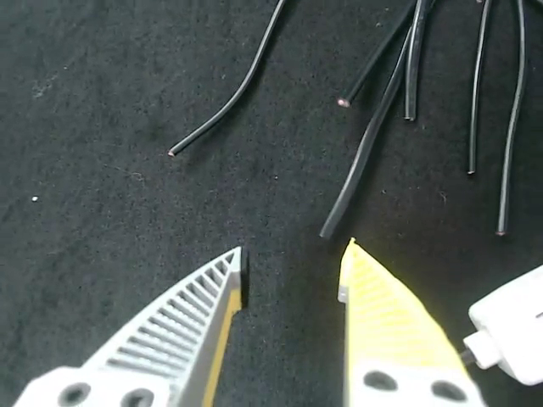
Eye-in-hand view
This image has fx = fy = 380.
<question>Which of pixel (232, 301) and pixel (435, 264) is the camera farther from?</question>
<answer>pixel (435, 264)</answer>
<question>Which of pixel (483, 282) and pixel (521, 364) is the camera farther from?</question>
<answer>pixel (483, 282)</answer>
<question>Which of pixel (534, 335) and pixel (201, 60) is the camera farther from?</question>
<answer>pixel (201, 60)</answer>
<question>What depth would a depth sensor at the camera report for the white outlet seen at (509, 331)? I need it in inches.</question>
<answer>5.4 inches</answer>
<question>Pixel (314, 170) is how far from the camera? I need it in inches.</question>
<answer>6.5 inches</answer>
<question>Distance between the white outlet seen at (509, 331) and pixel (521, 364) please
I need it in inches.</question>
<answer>0.4 inches</answer>
